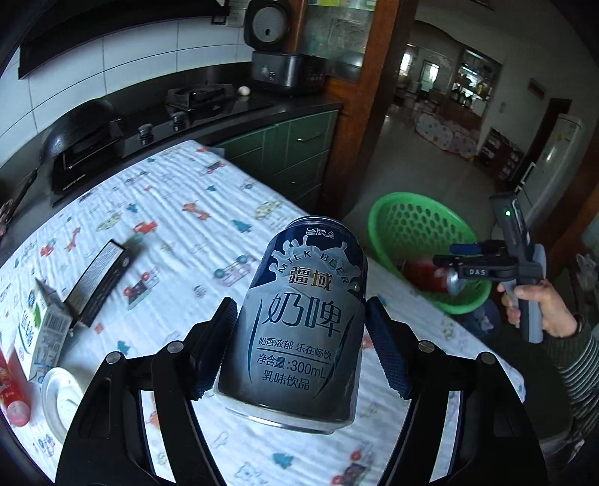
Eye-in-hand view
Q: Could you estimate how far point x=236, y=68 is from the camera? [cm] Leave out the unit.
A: 88.2
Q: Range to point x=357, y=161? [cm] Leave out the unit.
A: 110.9
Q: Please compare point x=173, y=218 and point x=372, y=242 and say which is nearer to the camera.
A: point x=173, y=218
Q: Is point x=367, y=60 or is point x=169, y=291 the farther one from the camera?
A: point x=367, y=60
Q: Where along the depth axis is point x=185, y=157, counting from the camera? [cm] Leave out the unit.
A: 39.3
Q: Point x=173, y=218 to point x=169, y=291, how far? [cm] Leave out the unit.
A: 11.6
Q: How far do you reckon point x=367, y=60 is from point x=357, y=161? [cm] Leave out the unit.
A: 52.6
